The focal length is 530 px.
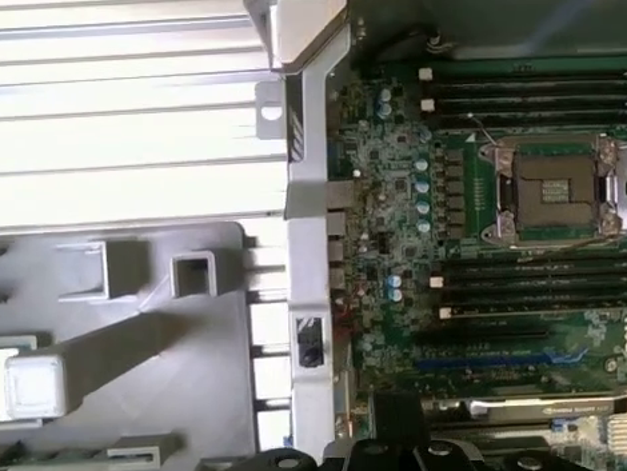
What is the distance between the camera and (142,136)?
387mm

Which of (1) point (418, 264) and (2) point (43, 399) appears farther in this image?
(1) point (418, 264)

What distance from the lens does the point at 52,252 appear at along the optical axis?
385 mm

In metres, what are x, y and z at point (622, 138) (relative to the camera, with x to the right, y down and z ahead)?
(0.212, -0.067, 0.345)

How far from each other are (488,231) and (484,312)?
56 mm

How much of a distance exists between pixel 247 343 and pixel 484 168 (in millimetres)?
206

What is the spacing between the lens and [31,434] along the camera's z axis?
0.385 meters

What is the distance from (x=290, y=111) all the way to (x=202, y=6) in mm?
206

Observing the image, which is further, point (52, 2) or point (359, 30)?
point (52, 2)

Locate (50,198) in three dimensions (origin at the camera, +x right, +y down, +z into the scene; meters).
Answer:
(-0.189, -0.027, 0.392)

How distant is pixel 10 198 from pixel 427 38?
31.3 centimetres

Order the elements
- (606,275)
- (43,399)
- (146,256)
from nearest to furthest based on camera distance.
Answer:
(43,399) < (606,275) < (146,256)

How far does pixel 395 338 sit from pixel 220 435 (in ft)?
0.472

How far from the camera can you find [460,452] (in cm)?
10.3

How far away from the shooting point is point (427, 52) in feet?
1.129

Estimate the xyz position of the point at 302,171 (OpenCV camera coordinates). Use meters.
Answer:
(-0.004, -0.027, 0.225)

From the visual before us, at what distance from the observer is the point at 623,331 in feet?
1.130

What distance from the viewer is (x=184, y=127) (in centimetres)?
38.5

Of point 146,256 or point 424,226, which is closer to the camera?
point 424,226

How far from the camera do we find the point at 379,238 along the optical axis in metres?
0.355

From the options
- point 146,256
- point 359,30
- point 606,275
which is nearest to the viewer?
point 359,30

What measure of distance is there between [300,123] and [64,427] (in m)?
0.299

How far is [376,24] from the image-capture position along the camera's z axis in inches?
11.48
